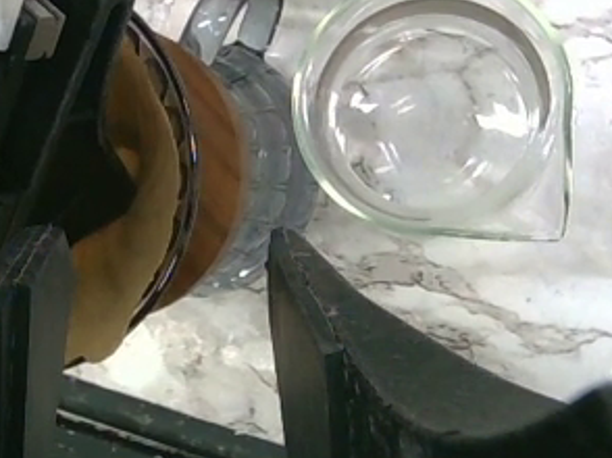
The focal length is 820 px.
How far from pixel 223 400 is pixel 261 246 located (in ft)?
0.264

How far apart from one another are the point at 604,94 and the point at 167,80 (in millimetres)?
208

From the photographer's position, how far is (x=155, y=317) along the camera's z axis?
1.231 feet

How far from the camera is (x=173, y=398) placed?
376 millimetres

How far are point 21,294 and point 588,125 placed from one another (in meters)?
0.283

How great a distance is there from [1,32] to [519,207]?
144 mm

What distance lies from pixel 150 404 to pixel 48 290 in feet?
0.859

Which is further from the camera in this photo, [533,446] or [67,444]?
[67,444]

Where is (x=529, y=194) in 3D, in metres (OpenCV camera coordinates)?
(0.058, -0.010, 0.224)

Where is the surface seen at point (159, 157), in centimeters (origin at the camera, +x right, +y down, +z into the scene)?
(-3.5, -1.7, 19.4)

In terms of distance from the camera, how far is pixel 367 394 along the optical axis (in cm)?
7.9

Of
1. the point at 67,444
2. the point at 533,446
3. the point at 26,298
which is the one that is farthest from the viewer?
the point at 67,444

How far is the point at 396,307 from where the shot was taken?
1.175 feet

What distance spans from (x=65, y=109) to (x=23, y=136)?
0.036 ft

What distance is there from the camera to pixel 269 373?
1.208 feet

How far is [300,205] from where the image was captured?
342 millimetres

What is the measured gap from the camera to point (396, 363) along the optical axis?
0.291 ft

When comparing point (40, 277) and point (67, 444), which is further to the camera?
point (67, 444)

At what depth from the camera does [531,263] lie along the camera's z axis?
34.9 cm

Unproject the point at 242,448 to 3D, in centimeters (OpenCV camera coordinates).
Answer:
(-2.9, 9.7, 37.3)

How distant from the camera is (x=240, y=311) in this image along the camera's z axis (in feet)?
1.210

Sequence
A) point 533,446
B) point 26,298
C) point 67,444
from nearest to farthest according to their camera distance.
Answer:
point 533,446
point 26,298
point 67,444
